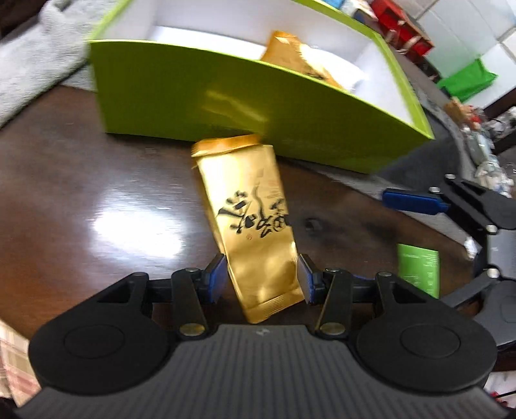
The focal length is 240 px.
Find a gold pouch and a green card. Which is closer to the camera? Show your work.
Gold pouch: pixel (246, 205), depth ≈ 16.9 cm
Green card: pixel (412, 258), depth ≈ 25.4 cm
Compare the depths: 16.9 < 25.4
Closer to the camera: gold pouch
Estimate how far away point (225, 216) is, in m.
0.16
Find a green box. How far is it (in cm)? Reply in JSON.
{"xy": [158, 88], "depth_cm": 13.2}
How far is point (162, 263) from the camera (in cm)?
15.7
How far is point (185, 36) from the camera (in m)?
0.23
